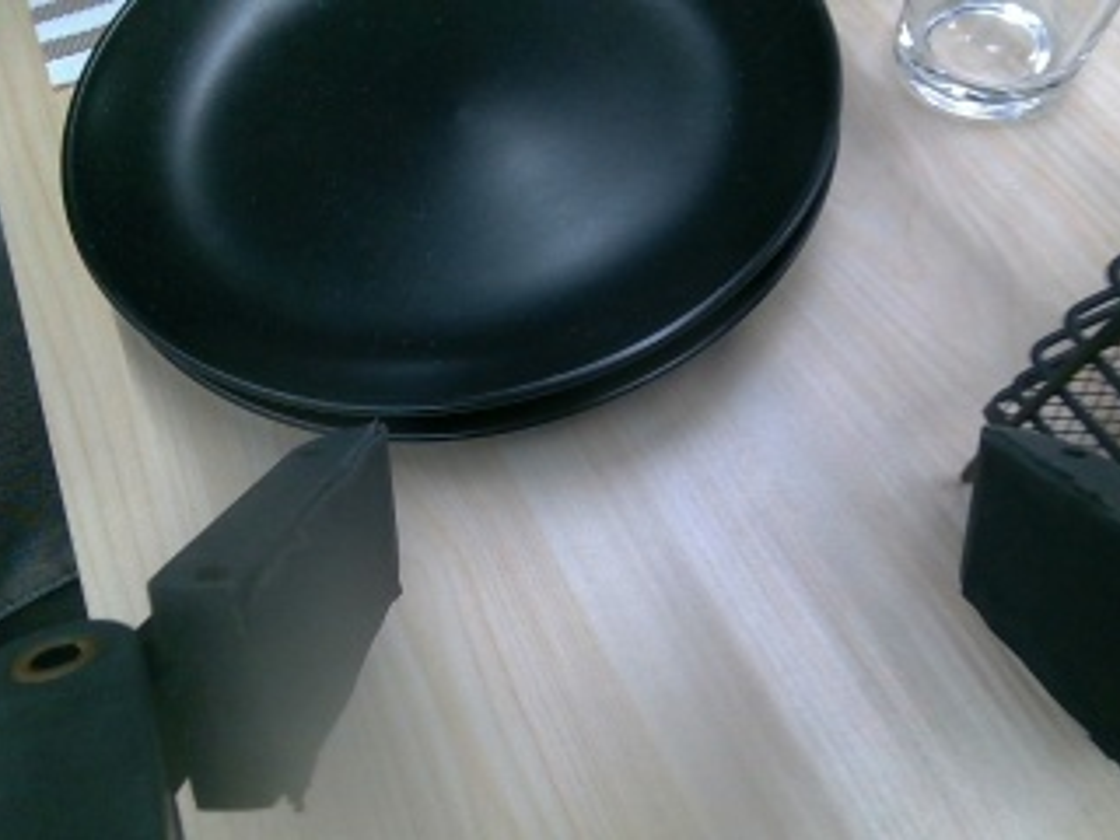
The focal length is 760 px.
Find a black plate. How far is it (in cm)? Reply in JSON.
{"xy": [418, 201], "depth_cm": 21.5}
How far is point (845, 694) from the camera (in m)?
0.169
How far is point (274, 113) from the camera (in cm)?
23.1
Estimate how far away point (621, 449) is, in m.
0.199
